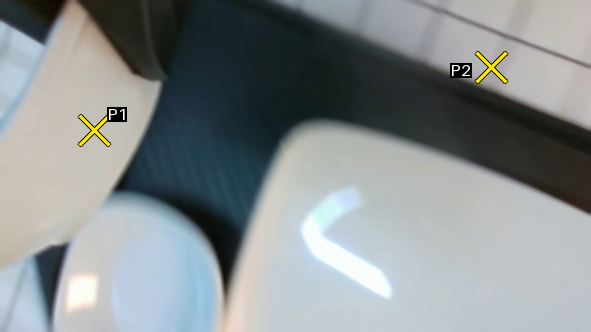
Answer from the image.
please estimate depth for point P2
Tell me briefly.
The z-distance from the camera to point P2 is 10.7 in.

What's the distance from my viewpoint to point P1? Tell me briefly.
Seen from the camera, point P1 lies at a depth of 3.7 in.

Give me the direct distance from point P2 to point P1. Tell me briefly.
Going straight from point P2 to point P1 covers 10.0 in.

